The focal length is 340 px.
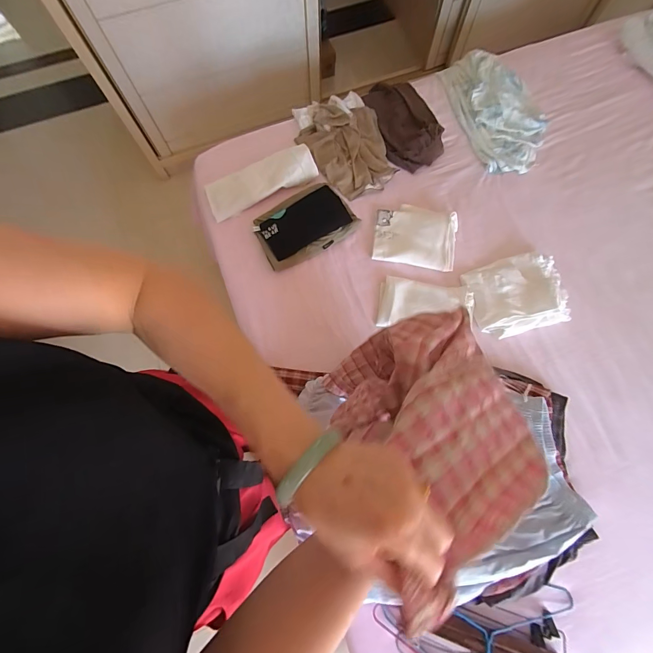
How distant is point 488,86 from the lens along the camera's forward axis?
3.741ft

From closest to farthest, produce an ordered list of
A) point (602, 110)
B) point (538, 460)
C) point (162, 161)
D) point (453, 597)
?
point (453, 597) → point (538, 460) → point (602, 110) → point (162, 161)

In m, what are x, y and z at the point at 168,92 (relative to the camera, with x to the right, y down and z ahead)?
(-0.597, -0.883, 1.283)

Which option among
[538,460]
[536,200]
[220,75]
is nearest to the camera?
[538,460]

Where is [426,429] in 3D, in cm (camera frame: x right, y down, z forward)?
(9.4, 9.7, 31.8)

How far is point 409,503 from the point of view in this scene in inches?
8.48

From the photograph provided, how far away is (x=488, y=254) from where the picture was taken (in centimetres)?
98.7

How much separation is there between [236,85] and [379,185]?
806mm

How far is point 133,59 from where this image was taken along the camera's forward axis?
3.821ft

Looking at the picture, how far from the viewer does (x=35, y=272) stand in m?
0.215

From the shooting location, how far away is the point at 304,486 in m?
0.232

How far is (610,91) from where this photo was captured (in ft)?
3.923

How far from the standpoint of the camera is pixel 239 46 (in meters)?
1.262

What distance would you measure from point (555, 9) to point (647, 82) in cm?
75.4

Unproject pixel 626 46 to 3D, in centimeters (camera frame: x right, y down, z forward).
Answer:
(106.2, -99.1, 120.3)

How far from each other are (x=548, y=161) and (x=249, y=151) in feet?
3.196

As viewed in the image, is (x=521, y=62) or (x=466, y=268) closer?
(x=466, y=268)

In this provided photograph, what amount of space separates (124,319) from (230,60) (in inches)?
55.98

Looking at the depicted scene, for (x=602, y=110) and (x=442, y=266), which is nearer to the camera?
(x=442, y=266)

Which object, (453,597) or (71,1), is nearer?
(453,597)

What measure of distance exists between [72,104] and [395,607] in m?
2.571

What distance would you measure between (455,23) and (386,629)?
225.4 centimetres

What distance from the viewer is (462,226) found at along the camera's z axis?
1.028 meters
